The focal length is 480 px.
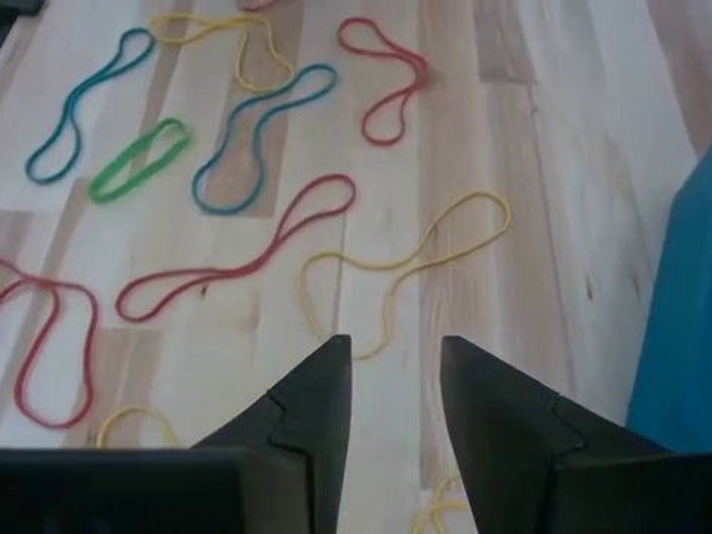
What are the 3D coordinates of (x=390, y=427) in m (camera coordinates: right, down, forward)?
(0.017, 0.080, 0.239)

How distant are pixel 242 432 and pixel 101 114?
1.120 ft

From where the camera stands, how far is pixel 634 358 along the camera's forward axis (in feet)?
0.824

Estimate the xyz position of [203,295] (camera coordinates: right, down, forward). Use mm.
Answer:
(-86, 16, 272)

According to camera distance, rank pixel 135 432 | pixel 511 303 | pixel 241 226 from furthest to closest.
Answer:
pixel 241 226 > pixel 511 303 > pixel 135 432

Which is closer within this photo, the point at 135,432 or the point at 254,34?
the point at 135,432

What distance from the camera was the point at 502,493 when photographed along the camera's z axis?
74mm

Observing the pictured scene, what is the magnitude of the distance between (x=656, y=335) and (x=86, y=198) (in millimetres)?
335

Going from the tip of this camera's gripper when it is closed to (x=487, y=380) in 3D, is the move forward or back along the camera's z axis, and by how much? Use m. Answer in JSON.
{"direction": "back", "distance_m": 0.028}

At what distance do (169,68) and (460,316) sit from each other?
27.4 cm

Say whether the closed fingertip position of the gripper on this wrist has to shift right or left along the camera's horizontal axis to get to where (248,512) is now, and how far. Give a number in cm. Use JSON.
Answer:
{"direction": "left", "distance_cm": 1.8}

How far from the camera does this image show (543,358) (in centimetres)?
25.2

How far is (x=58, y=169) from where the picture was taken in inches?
12.34

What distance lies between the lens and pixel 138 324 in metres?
0.265

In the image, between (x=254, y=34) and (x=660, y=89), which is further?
(x=254, y=34)

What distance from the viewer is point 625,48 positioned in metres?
0.351

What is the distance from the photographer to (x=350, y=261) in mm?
279

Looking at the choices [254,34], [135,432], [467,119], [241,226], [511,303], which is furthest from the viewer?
[254,34]

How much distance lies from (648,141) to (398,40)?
187 millimetres

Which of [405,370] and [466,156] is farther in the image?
[466,156]

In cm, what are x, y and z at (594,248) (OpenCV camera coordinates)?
(13.8, -1.1, 28.0)

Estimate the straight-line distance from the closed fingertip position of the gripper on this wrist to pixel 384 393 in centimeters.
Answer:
14.4

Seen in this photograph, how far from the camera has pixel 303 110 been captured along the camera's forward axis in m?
0.331

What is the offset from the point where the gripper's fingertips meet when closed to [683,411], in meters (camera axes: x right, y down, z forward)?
(0.114, 0.035, 0.073)

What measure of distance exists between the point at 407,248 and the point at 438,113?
0.107 m

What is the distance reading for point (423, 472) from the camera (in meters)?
0.229

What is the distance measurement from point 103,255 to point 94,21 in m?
0.217
